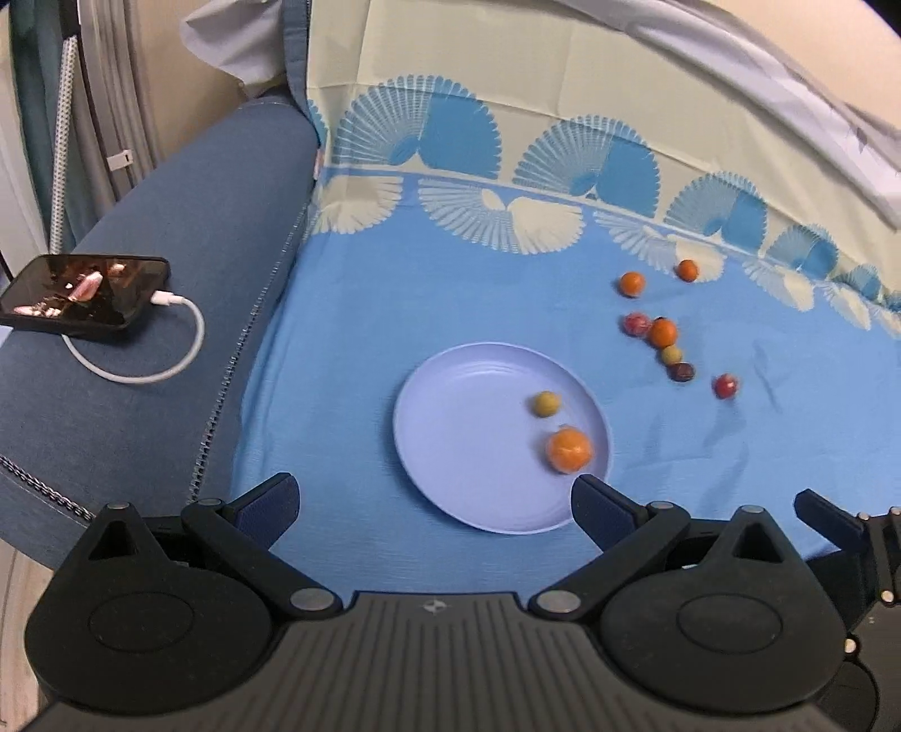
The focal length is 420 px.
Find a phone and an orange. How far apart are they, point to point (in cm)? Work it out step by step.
Phone: pixel (83, 295), depth ≈ 21.0 cm
Orange: pixel (570, 451), depth ≈ 34.2 cm
Difference in the image plane ≈ 38.1 cm
Depth difference = 34.2 − 21.0 = 13.2 cm
Straight-line distance = √(difference in the image plane² + depth difference²) = √(38.1² + 13.2²) = 40.3 cm
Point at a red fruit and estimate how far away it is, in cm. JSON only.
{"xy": [727, 384], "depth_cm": 42.8}
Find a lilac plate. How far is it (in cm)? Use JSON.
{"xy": [471, 441], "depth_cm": 37.0}
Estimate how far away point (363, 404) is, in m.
0.388
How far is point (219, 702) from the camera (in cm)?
3.4
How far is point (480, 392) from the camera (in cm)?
40.2
